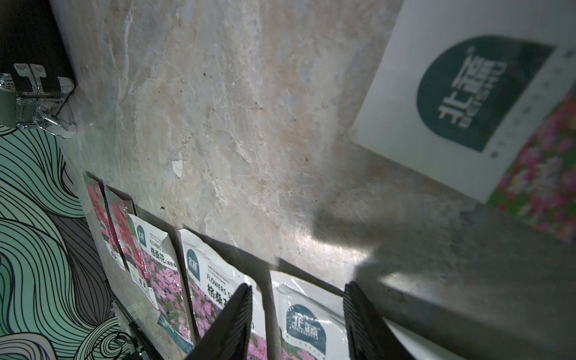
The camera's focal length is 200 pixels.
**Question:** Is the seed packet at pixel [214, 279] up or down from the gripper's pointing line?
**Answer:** Down.

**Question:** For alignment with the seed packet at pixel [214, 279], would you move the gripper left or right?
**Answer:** left

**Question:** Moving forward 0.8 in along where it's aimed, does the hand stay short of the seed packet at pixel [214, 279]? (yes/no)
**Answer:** Yes.

